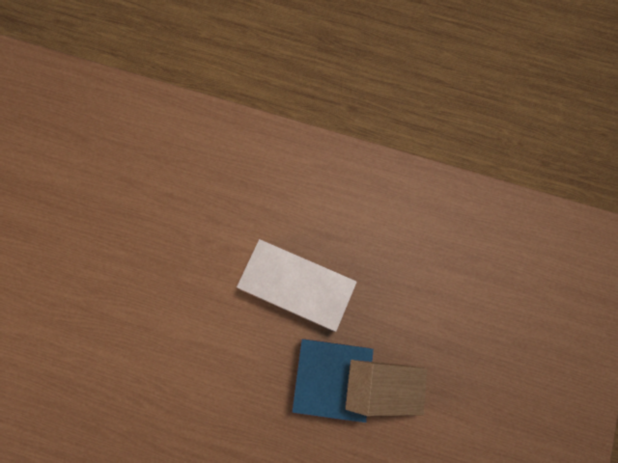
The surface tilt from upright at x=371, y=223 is 90 deg.
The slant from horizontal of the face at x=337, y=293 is 0 deg.
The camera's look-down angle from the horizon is 78 deg.
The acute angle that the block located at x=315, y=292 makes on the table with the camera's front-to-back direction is 67 deg.
